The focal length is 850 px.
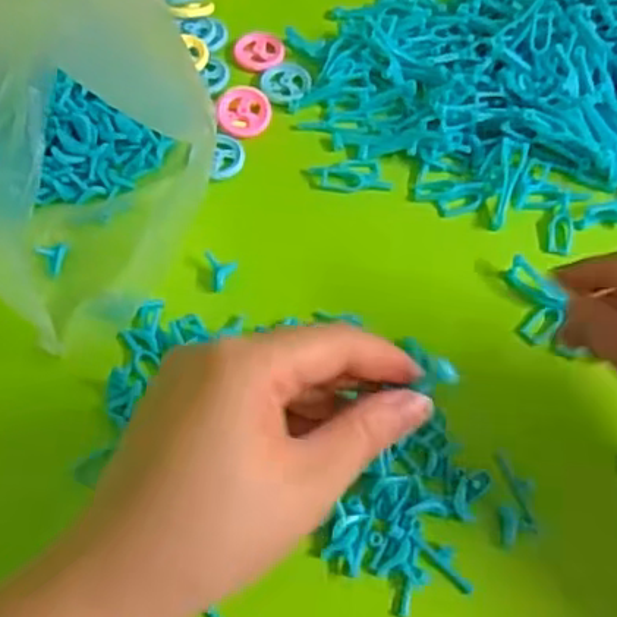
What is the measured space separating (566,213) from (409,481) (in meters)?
0.17

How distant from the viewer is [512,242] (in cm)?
43.0

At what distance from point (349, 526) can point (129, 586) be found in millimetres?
120

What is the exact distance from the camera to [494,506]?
1.190ft

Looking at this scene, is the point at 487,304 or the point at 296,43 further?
the point at 296,43

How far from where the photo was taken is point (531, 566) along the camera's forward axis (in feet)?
1.17

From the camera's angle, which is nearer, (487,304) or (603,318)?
(603,318)

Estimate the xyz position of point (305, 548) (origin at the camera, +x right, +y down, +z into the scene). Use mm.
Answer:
(-1, 98, 353)

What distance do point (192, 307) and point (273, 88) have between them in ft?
0.47

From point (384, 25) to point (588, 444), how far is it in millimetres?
255

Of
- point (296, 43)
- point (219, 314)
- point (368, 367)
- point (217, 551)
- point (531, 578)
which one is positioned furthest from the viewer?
point (296, 43)

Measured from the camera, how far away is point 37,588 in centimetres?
25.8

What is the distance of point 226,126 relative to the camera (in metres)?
0.45

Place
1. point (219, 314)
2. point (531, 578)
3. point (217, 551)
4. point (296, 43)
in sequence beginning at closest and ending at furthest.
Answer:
point (217, 551)
point (531, 578)
point (219, 314)
point (296, 43)

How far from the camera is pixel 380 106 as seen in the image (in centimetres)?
46.5

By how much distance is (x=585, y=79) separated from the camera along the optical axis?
45.2cm

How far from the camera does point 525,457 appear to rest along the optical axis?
0.38 meters

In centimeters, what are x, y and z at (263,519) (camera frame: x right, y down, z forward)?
(-1.4, 6.6, 27.0)

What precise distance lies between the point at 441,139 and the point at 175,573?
0.890 ft

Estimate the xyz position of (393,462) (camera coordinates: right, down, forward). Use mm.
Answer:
(36, 66, 372)

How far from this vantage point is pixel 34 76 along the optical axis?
329 mm

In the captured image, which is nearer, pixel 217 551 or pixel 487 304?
pixel 217 551

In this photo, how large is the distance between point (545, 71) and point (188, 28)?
201mm
